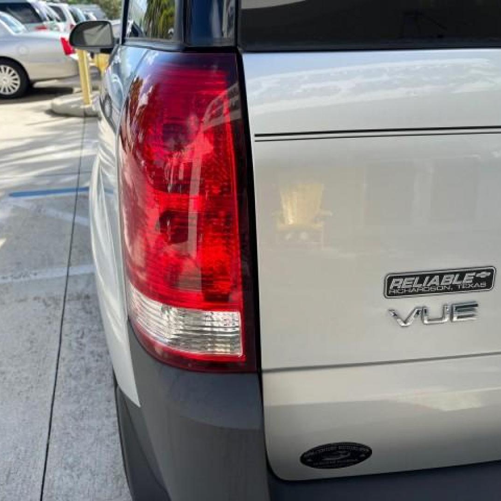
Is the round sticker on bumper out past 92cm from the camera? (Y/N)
Y.
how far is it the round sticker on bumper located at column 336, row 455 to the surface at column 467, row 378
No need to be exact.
25cm.
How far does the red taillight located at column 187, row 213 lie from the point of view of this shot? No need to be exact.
145cm.
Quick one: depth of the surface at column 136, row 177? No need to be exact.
147cm.
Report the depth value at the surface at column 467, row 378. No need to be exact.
151cm.
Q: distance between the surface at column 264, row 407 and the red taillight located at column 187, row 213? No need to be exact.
34cm.
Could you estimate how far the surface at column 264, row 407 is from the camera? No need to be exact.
149cm.
